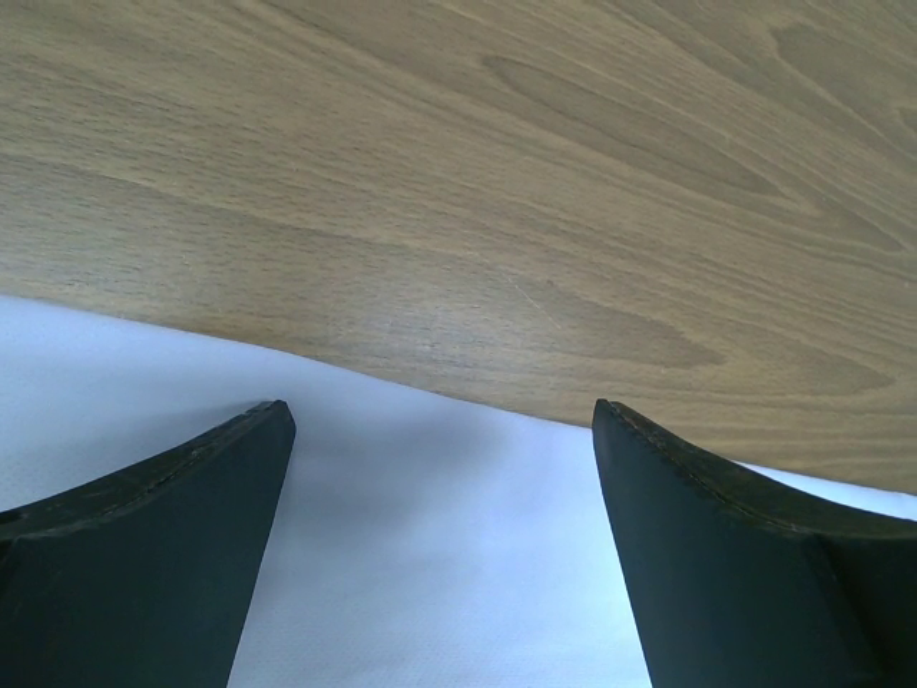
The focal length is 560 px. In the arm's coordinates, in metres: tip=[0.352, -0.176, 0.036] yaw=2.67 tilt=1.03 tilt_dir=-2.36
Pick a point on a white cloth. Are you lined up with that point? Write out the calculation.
White cloth: at (440, 552)
Going straight down, the gripper lands at: (408, 410)
Offset right in the image ≈ 0.011 m
Offset up in the image ≈ -0.044 m
Image right, in the arm's axes = (cos(yaw), sin(yaw)) = (cos(2.67), sin(2.67)) = (-0.891, 0.454)
Image up, in the arm's axes = (-sin(yaw), cos(yaw)) = (-0.454, -0.891)
Move = offset right × image right + offset up × image up = 0.011 × (-0.891, 0.454) + (-0.044) × (-0.454, -0.891) = (0.010, 0.044) m
New position = tip + move = (0.352, -0.176) + (0.010, 0.044) = (0.362, -0.132) m
Length of the move = √(0.010² + 0.044²) = 0.045 m
Lined up (within 0.02 m)? 0.045 ≥ 0.02, so no
